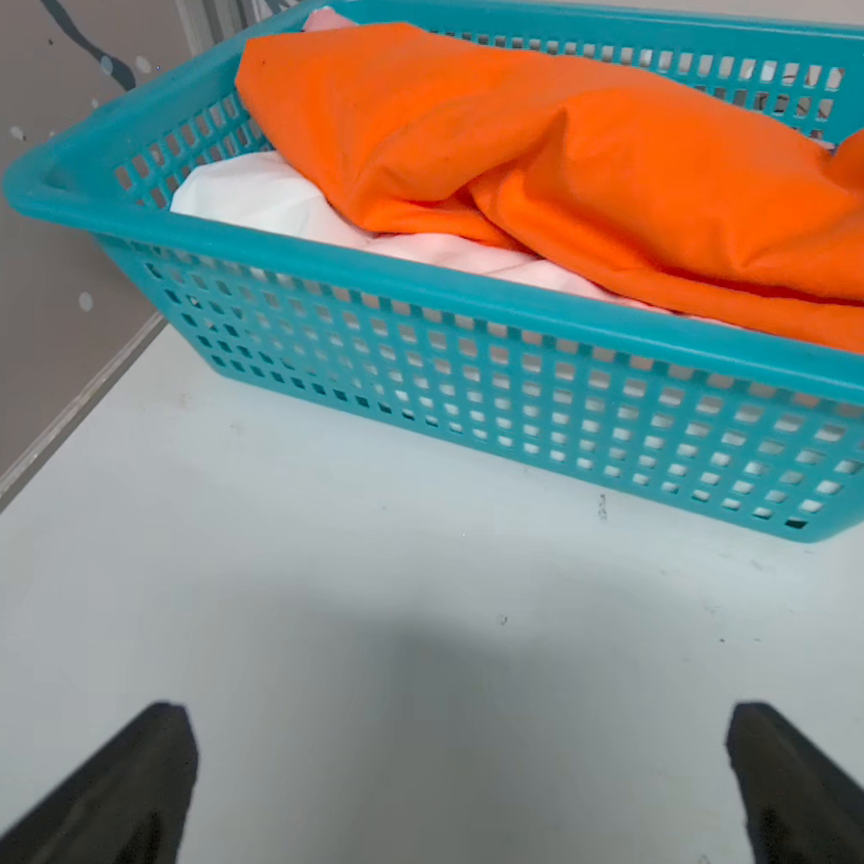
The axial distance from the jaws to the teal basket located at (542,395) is 11.2 centimeters.
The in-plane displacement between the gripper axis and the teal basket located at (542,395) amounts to 2.6 centimeters right and 0.2 centimeters up.
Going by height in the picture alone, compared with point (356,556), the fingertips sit lower.
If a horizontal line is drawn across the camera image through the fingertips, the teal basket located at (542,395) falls above it.
